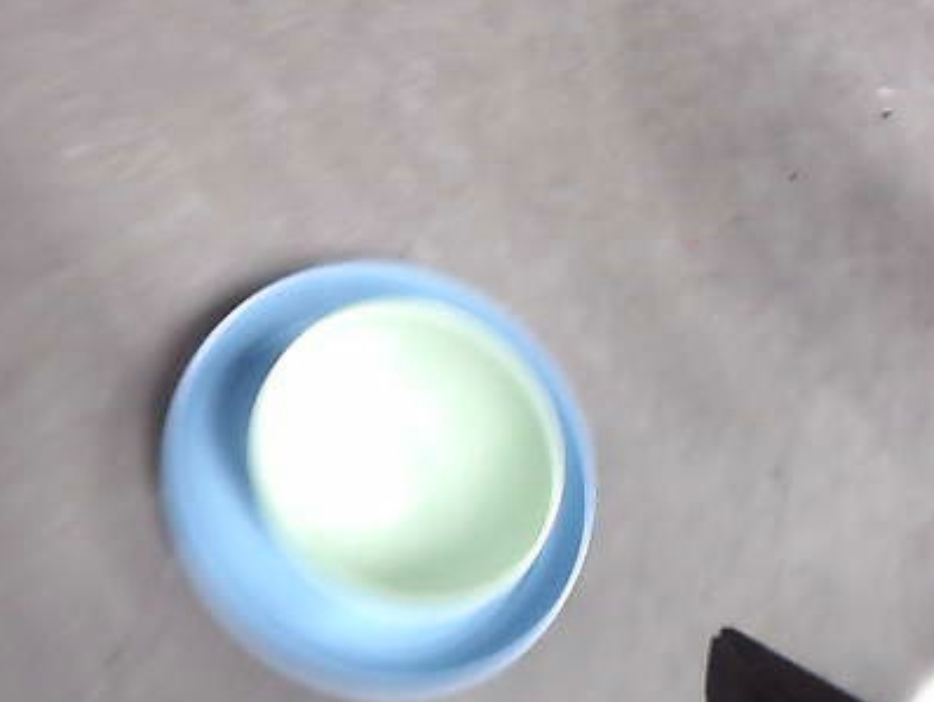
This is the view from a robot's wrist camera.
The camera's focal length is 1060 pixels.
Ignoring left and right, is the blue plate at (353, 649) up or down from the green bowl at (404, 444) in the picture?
down
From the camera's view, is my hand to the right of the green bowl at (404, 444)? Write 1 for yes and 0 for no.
0
